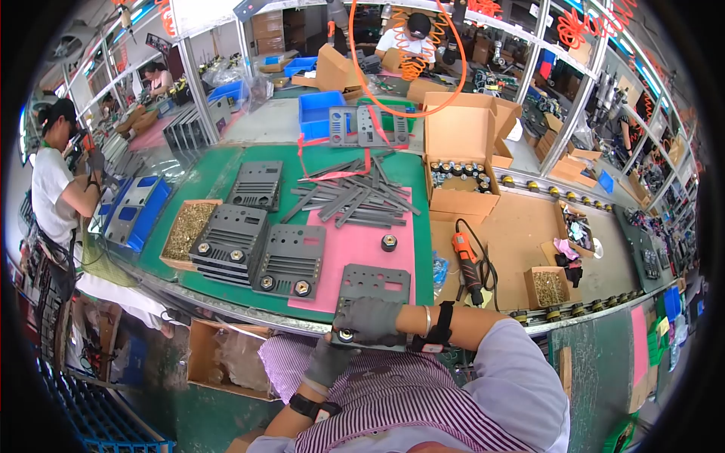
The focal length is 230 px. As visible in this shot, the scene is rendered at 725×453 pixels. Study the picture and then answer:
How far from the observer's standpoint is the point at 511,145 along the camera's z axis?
3.107ft

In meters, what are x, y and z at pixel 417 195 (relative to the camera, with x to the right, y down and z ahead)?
(0.172, -0.084, 0.680)

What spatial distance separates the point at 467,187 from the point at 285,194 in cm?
56.0

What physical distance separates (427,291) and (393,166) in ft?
1.41

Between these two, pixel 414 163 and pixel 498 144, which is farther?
pixel 498 144

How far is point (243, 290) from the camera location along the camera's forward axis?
0.47 m

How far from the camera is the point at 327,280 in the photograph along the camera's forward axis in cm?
50.3

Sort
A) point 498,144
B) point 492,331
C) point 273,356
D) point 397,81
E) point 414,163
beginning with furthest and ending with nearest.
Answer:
1. point 397,81
2. point 498,144
3. point 414,163
4. point 273,356
5. point 492,331

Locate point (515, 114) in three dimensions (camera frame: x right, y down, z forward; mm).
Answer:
(595, -417, 669)

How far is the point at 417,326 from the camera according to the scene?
1.126 ft

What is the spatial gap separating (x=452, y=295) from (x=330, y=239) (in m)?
0.35

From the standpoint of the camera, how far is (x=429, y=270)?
0.54 metres

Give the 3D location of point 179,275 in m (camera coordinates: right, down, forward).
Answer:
(-0.514, 0.149, 0.499)

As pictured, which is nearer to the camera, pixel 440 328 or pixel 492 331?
pixel 492 331

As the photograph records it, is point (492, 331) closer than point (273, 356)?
Yes

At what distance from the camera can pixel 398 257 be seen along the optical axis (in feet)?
1.81

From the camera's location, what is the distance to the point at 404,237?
58.7cm

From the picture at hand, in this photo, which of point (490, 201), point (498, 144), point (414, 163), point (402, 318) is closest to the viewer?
point (402, 318)

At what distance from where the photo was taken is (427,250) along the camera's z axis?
1.847 feet

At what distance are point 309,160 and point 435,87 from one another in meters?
0.76

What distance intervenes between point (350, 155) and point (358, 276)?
0.44m

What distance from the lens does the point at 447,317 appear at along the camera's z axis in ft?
1.18

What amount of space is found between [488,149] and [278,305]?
2.482 feet
